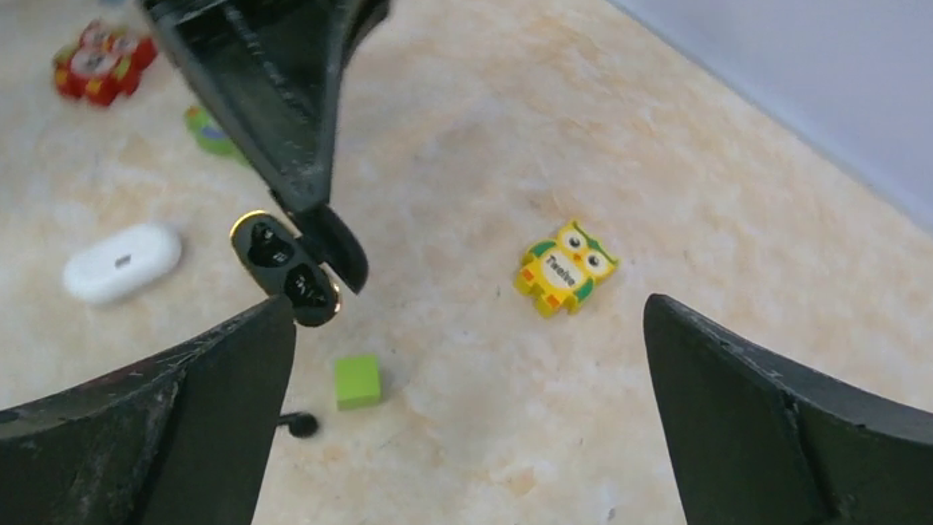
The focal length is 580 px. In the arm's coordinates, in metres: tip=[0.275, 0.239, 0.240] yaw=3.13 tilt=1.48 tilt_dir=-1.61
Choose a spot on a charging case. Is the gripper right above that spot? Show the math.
Charging case: at (135, 256)
Going straight down, the gripper lands at: (388, 485)
Offset right in the picture ≈ -0.168 m
Offset up in the picture ≈ 0.121 m
Picture right, in the arm's axes = (cos(yaw), sin(yaw)) = (cos(3.13), sin(3.13)) = (-1.000, 0.012)
Picture up, in the arm's axes = (-sin(yaw), cos(yaw)) = (-0.012, -1.000)
Move = offset right × picture right + offset up × picture up = -0.168 × (-1.000, 0.012) + 0.121 × (-0.012, -1.000) = (0.167, -0.123) m
Goal = tip + move = (0.275, 0.239) + (0.167, -0.123) = (0.442, 0.116) m
Length of the move = √(0.167² + (-0.123)²) = 0.207 m
Lined up (within 0.02 m)? 0.207 ≥ 0.02, so no
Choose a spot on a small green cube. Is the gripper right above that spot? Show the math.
Small green cube: at (356, 370)
Going straight down, the gripper lands at: (388, 485)
Offset right in the picture ≈ -0.027 m
Offset up in the picture ≈ 0.058 m
Picture right, in the arm's axes = (cos(yaw), sin(yaw)) = (cos(3.13), sin(3.13)) = (-1.000, 0.012)
Picture up, in the arm's axes = (-sin(yaw), cos(yaw)) = (-0.012, -1.000)
Move = offset right × picture right + offset up × picture up = -0.027 × (-1.000, 0.012) + 0.058 × (-0.012, -1.000) = (0.026, -0.058) m
Goal = tip + move = (0.275, 0.239) + (0.026, -0.058) = (0.301, 0.181) m
Length of the move = √(0.026² + (-0.058)²) = 0.064 m
Lined up (within 0.02 m)? 0.064 ≥ 0.02, so no
